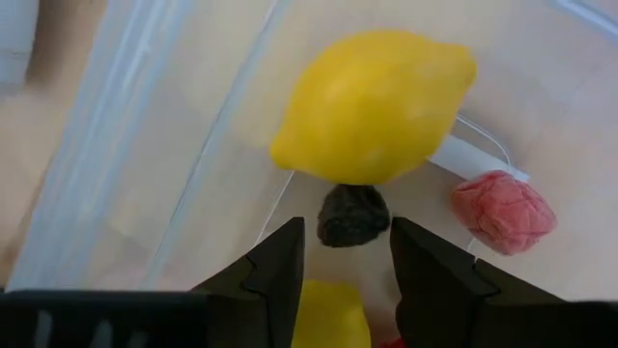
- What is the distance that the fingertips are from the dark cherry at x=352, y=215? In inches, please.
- 0.5 inches
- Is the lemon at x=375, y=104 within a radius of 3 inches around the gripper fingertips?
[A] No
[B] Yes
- B
